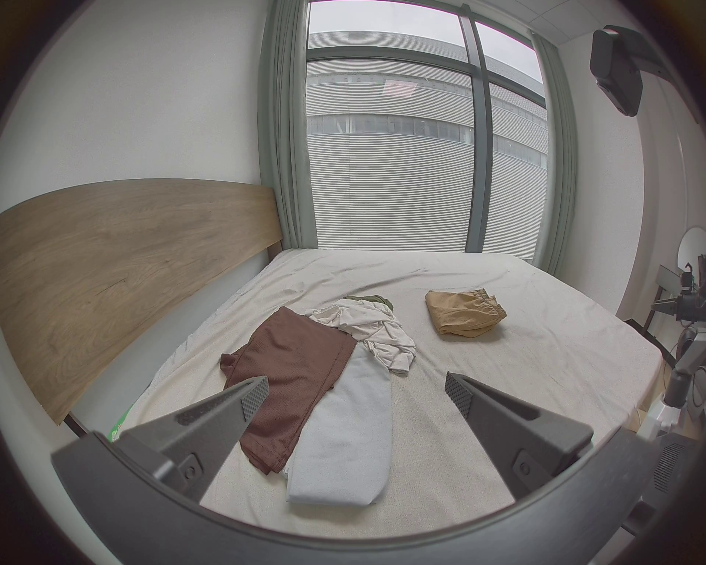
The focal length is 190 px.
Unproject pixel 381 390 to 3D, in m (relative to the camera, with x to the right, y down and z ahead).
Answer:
(0.061, 0.223, 0.360)

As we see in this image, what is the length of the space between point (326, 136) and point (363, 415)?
164.5 cm

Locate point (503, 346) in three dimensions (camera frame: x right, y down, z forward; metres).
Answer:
(0.441, 0.187, 0.449)

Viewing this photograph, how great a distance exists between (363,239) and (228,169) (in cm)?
106.0

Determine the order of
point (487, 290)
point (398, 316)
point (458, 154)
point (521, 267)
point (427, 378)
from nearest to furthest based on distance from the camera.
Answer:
point (427, 378) → point (398, 316) → point (487, 290) → point (521, 267) → point (458, 154)

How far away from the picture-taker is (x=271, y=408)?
0.898 ft

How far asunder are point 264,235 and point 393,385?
109.4 centimetres

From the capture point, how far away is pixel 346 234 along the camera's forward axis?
149.1 centimetres

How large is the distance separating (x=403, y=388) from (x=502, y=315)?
39.1 centimetres

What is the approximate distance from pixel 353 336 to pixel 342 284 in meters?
0.37

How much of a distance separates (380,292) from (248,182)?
1.07 m

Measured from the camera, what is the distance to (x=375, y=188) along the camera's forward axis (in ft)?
4.49

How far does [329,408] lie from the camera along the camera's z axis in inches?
11.87

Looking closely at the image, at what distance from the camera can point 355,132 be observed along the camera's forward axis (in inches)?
47.46

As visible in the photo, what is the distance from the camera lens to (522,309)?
0.60m

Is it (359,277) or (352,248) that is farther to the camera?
(352,248)

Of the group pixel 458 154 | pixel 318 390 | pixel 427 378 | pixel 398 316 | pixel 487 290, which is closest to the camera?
pixel 318 390

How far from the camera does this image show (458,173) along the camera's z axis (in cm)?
130.7

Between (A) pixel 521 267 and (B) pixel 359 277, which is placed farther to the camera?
(A) pixel 521 267

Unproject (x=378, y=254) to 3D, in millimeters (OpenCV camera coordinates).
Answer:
(180, -194, 1298)

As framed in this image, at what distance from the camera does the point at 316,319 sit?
0.54 m

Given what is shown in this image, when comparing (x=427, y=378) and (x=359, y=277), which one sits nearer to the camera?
(x=427, y=378)

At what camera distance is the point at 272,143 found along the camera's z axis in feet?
3.51
